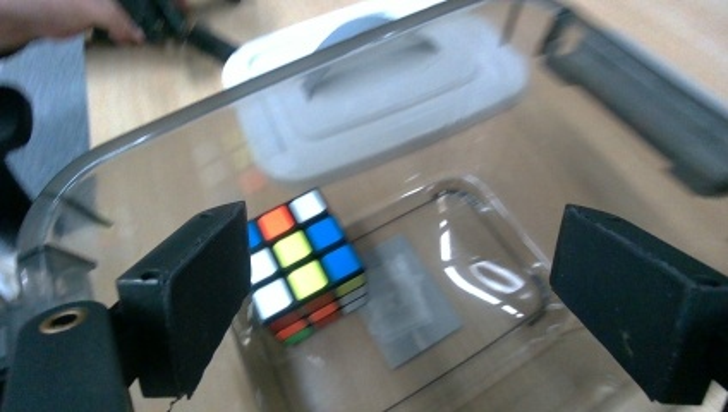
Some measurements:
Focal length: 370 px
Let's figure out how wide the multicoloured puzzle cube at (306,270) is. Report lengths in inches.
2.2 inches.
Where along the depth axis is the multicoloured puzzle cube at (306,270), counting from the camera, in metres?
0.192 metres.
